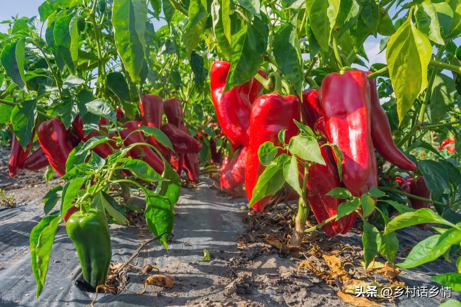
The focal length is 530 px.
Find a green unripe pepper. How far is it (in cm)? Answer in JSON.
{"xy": [91, 244], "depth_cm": 68.3}
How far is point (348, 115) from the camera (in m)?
0.708
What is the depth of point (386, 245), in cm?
71.8
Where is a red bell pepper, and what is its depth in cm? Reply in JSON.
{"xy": [349, 124], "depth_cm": 70.7}
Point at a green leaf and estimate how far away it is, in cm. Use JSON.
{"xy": [408, 64], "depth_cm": 61.8}
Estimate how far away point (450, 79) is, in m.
0.906
